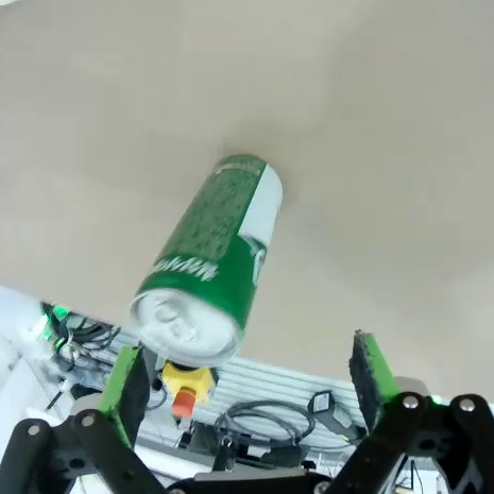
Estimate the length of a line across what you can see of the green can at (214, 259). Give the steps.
Real span ≈ 4.6 cm
Edge pixels: (169, 239), (257, 278)
Span in pixels = √((257 - 169)² + (278 - 239)²) = 96 px
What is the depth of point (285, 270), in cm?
31.0
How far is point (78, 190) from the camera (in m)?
0.295
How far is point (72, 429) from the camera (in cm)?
8.6
